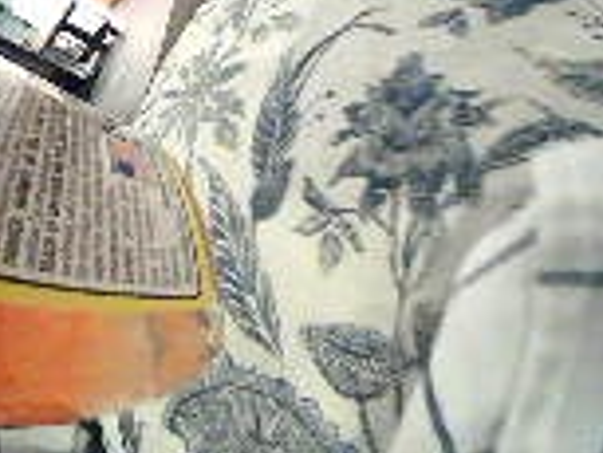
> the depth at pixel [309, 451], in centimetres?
Maybe 11.1 centimetres.
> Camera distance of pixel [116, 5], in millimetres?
That's 2896 millimetres.
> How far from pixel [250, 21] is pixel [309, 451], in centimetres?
approx 28.2 centimetres
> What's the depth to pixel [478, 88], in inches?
About 4.4 inches from the camera.
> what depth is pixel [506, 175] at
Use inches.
Around 4.0 inches.
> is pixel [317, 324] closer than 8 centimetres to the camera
nope
